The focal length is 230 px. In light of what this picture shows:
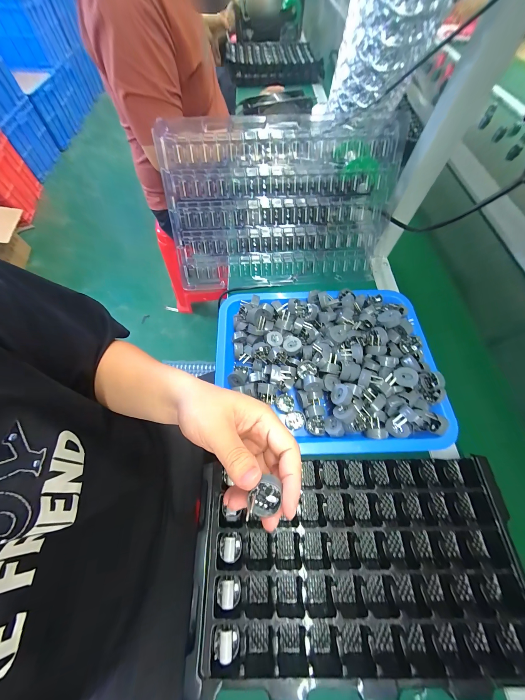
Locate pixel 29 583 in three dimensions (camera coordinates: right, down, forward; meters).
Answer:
(-0.204, 0.204, 0.200)

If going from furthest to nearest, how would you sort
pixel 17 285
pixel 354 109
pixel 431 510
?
pixel 354 109 > pixel 431 510 > pixel 17 285

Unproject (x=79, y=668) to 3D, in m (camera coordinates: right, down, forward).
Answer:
(-0.195, 0.341, 0.244)

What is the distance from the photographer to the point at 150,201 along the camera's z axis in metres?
0.812

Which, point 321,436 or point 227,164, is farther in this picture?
point 227,164

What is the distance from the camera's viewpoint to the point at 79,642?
243 mm

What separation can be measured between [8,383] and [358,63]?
54.6 cm

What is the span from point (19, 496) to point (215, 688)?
24.6 centimetres

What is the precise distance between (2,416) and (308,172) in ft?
1.528

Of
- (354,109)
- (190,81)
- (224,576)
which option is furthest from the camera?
(190,81)

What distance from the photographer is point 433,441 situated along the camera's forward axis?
30.0 centimetres

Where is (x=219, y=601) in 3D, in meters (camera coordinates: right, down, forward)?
(-0.044, 0.262, 0.238)

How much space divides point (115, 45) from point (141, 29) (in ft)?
0.230

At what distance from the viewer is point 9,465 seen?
182 millimetres

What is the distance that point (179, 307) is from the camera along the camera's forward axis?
4.216 ft

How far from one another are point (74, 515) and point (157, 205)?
893 millimetres

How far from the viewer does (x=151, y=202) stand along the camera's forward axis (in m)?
0.812

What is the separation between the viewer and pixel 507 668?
0.707 feet

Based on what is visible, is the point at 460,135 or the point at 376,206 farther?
the point at 376,206

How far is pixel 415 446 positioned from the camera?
29.8 centimetres

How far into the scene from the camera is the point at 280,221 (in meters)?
0.398

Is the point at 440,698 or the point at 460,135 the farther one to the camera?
the point at 460,135

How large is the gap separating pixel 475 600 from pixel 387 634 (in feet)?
0.336
